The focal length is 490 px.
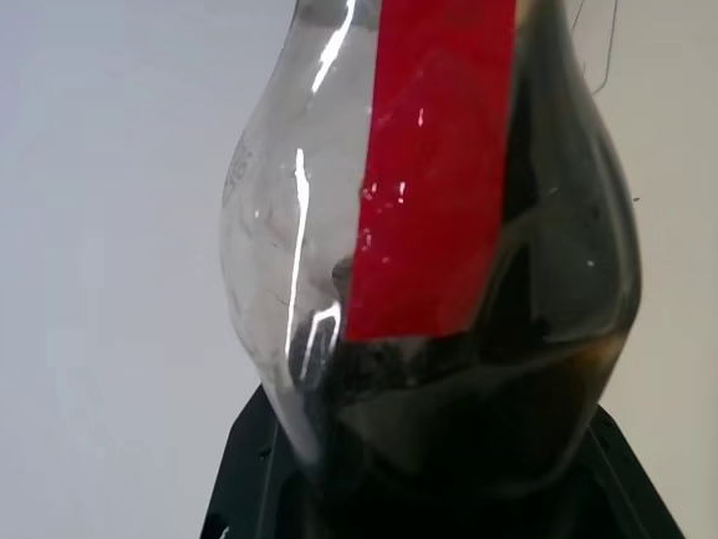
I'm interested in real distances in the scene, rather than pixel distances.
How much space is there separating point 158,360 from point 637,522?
51.1 centimetres

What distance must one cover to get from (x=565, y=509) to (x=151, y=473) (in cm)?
54.1

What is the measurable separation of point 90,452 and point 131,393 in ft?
0.238

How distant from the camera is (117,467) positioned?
0.510 meters

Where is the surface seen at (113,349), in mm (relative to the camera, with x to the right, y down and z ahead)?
(-249, 81, 502)

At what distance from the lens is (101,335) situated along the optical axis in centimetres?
49.9

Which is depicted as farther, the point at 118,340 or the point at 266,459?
the point at 118,340

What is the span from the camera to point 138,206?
495mm

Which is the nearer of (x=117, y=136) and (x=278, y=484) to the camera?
(x=278, y=484)

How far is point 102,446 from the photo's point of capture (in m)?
0.510

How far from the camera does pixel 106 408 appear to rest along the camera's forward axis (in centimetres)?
51.0

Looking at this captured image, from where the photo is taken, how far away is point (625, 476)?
67 millimetres

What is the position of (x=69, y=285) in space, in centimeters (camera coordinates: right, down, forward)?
(-29.1, 1.6, 49.4)

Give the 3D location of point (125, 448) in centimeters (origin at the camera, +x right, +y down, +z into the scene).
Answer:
(-24.4, 18.8, 51.4)

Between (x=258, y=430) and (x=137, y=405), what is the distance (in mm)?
506

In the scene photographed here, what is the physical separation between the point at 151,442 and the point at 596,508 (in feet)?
1.763

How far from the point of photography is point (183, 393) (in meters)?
0.515

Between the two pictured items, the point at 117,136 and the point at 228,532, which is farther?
the point at 117,136

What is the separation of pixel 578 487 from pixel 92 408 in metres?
0.545

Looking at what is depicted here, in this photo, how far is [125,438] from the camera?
515 mm

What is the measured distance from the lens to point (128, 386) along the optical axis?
1.672 feet
